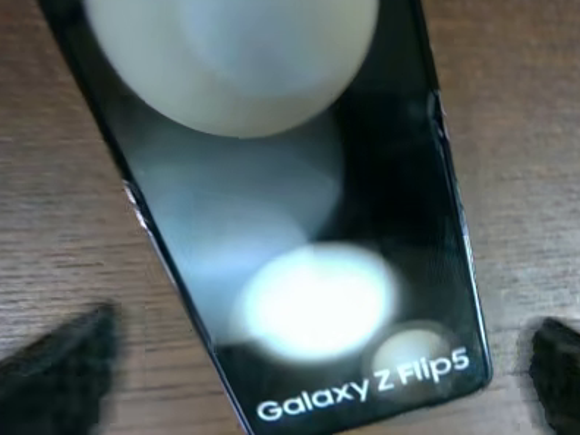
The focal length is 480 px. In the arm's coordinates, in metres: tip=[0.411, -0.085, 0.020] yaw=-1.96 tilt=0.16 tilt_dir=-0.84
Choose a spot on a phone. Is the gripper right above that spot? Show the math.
Phone: pixel (305, 221)
Where the gripper would land: (323, 279)
Gap right in the picture: about -0.004 m
Gap up in the picture: about 0.016 m
Picture right, in the arm's axes = (cos(yaw), sin(yaw)) = (cos(-1.96), sin(-1.96)) = (-0.379, -0.925)
Picture up, in the arm's axes = (-sin(yaw), cos(yaw)) = (0.925, -0.379)
Move = gap right * picture right + gap up * picture up = -0.004 * (-0.379, -0.925) + 0.016 * (0.925, -0.379) = (0.016, -0.002) m
Target = tip + move = (0.411, -0.085) + (0.016, -0.002) = (0.427, -0.087) m
Length of the move = sqrt(0.016^2 + (-0.002)^2) = 0.016 m
Lined up (within 0.02 m)? 0.016 < 0.02, so yes
